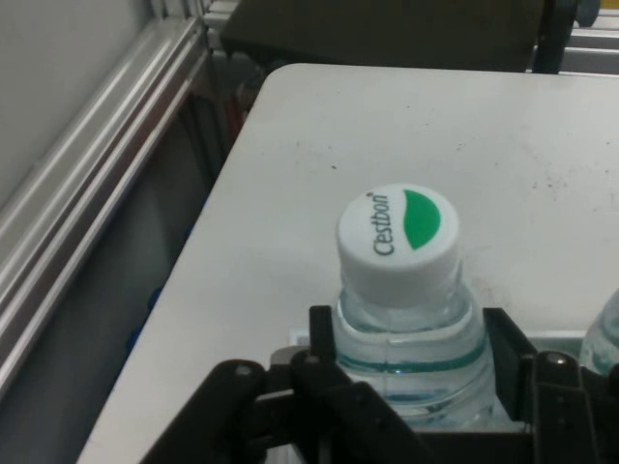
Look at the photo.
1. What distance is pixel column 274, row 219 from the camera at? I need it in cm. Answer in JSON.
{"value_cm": 42.5}
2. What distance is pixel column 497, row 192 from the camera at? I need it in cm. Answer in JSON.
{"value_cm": 42.2}
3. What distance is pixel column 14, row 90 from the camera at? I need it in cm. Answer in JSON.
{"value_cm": 53.4}
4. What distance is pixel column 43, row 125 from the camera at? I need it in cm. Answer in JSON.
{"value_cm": 57.4}
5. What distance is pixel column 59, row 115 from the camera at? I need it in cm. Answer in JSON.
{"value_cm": 59.6}
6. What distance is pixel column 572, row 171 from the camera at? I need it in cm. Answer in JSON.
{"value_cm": 42.8}
